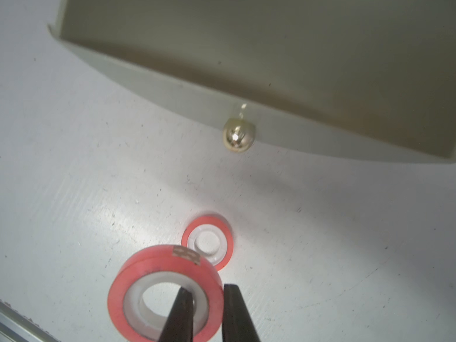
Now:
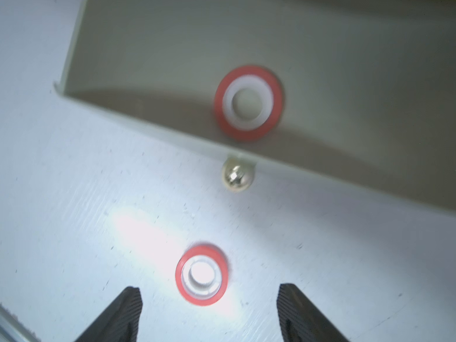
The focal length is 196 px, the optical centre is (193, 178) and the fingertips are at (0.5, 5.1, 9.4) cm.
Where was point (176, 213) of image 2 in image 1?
[179, 185]
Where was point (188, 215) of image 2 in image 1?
[191, 186]
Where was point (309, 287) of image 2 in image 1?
[308, 247]
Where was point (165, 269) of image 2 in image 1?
[170, 241]
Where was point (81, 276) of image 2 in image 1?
[80, 255]
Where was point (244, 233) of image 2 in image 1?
[247, 201]
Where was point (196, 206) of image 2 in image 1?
[199, 176]
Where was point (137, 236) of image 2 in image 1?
[139, 210]
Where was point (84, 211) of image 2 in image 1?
[80, 187]
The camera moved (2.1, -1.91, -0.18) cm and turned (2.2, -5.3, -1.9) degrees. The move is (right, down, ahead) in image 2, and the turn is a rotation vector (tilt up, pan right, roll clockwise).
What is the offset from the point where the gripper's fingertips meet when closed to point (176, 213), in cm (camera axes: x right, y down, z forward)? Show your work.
Same point in image 1: (179, 185)
Lens distortion: small
Without the rotation = (179, 185) rotated by (-2.2, 5.3, 1.9) degrees = (197, 192)
Disparity in x = 197 - 176 = 21 px
Pixels from centre = 197 - 193 = 4 px
Depth = (focal length · move right - pixels from centre · move ahead) / disparity = (196 · 2.1 - 4 · (-0.18)) / 21 = (411.6 - (-0.72)) / 21 = 412.32 / 21 = 19.6 cm
Right of the camera ≈ -1.7 cm
Down from the camera ≈ 3.2 cm
Offset = (right, down, depth) - fingertips = (-1.7, 3.2, 19.6) - (0.5, 5.1, 9.4) = (-2.2, -1.9, 10.2) cm
If I closed now, would that point be between the fingertips? no
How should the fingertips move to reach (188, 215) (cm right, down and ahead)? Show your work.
Same point in image 1: (191, 186)
Lens distortion: small
Without the rotation = (191, 186) rotated by (-2.2, 5.3, 1.9) degrees = (209, 194)
Disparity in x = 209 - 188 = 21 px
Pixels from centre = 209 - 193 = 16 px
Depth = (focal length · move right - pixels from centre · move ahead) / disparity = (196 · 2.1 - 16 · (-0.18)) / 21 = (411.6 - (-2.88)) / 21 = 414.48 / 21 = 19.7 cm
Right of the camera ≈ -0.5 cm
Down from the camera ≈ 3.5 cm
Offset = (right, down, depth) - fingertips = (-0.5, 3.5, 19.7) - (0.5, 5.1, 9.4) = (-1.0, -1.6, 10.3) cm
If I closed now, would that point be between the fingertips? no
